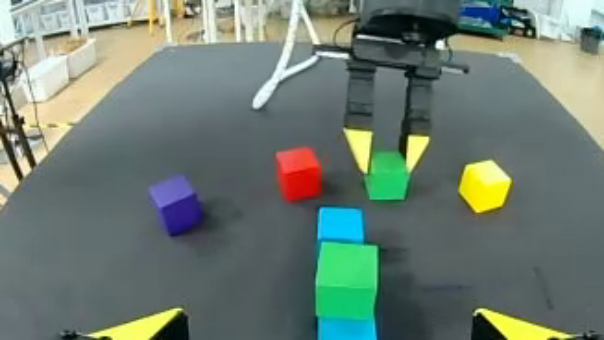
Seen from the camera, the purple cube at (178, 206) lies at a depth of 27.3 cm.
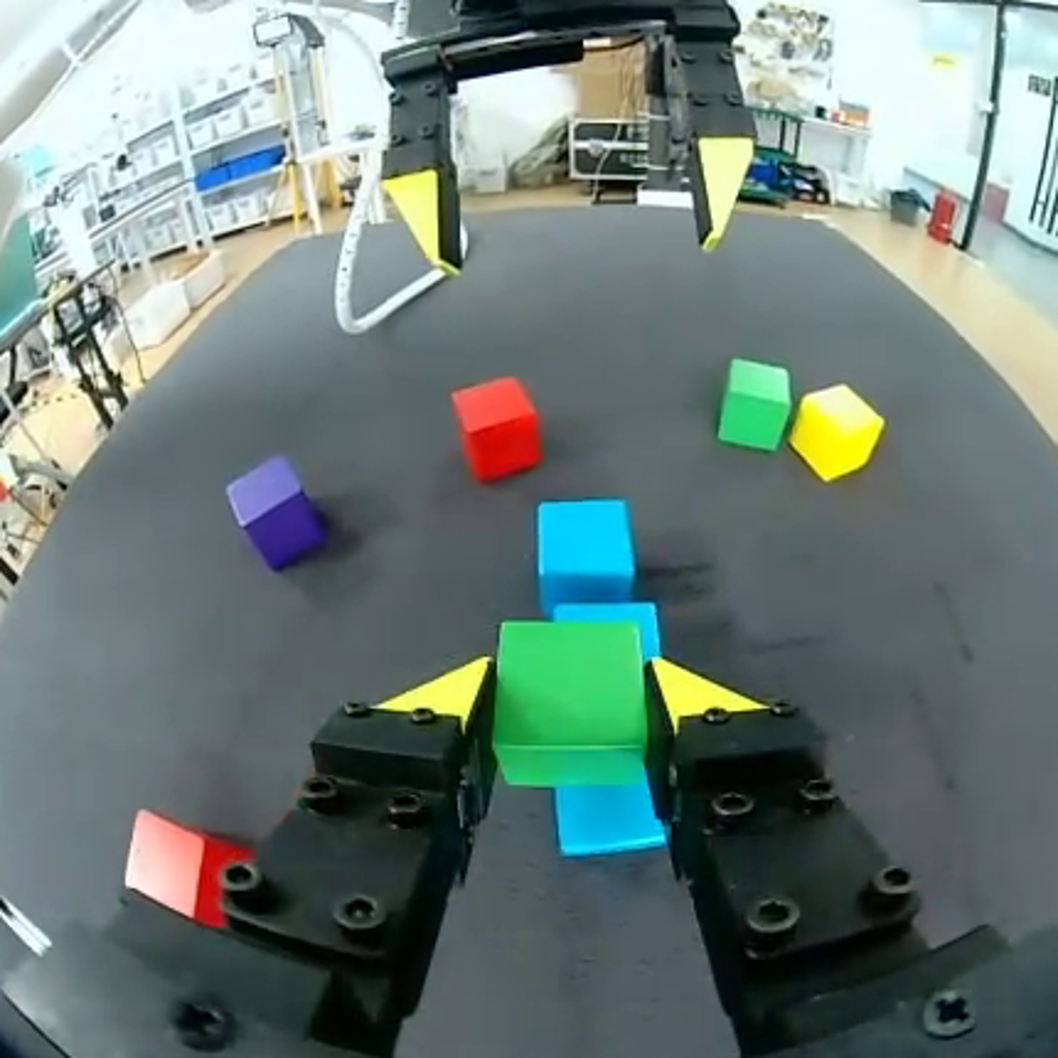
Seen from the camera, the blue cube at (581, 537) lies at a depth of 16.7 cm.
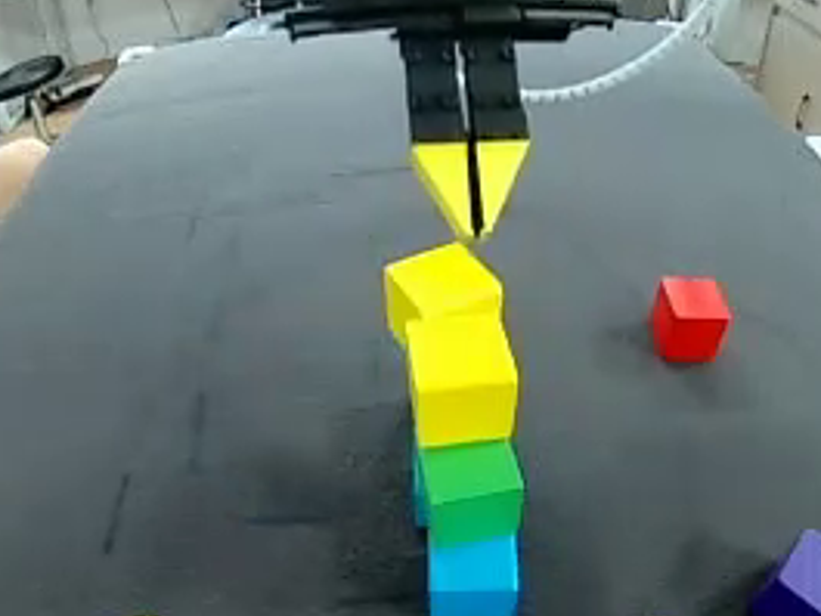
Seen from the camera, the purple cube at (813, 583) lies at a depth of 19.6 cm.
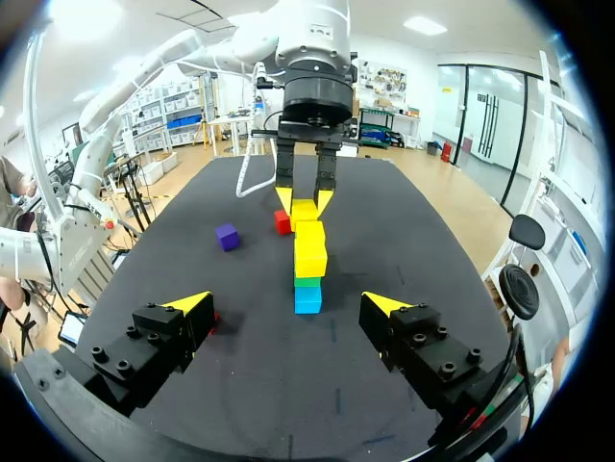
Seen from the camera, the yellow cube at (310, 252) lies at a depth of 19.6 cm.
